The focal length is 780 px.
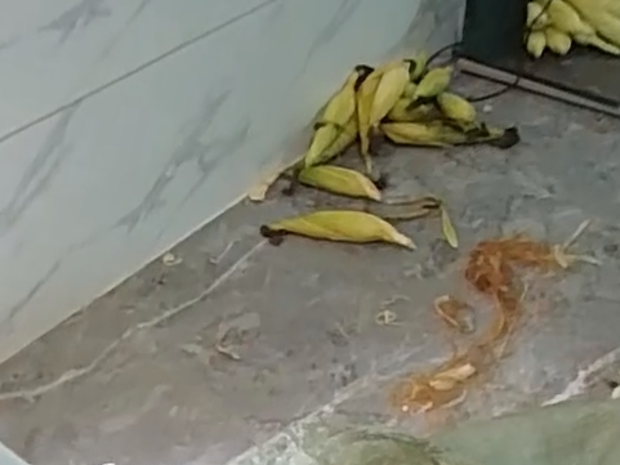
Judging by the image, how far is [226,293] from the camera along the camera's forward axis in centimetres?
156.2

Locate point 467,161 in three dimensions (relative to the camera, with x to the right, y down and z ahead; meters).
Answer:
(0.377, -0.170, 1.857)

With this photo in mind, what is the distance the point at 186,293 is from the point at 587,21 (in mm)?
1301

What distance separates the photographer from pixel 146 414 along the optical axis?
1.360 m

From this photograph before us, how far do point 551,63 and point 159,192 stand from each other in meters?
1.133

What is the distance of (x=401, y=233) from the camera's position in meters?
1.605

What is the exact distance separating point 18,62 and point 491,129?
1081mm

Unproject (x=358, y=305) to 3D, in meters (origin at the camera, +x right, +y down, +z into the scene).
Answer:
(0.093, 0.139, 1.478)

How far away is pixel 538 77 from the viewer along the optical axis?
210.1 centimetres

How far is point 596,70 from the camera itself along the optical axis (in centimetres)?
205.8

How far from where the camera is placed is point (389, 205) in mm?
1721

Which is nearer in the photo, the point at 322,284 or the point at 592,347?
the point at 592,347

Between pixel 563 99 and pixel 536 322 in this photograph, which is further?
pixel 563 99

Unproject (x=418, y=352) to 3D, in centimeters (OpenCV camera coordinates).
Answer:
(19.1, 21.2, 137.3)

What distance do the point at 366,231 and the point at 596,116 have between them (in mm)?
711

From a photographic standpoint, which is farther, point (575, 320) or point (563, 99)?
point (563, 99)

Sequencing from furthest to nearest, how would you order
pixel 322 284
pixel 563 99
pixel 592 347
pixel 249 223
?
1. pixel 563 99
2. pixel 249 223
3. pixel 322 284
4. pixel 592 347

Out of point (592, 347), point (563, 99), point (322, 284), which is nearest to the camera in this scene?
point (592, 347)

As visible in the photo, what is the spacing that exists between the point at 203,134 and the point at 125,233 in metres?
0.272

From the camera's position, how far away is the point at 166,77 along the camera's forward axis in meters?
1.534

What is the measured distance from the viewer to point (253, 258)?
5.409 ft

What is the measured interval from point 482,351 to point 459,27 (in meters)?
1.131

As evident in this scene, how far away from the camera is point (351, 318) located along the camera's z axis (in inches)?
57.45
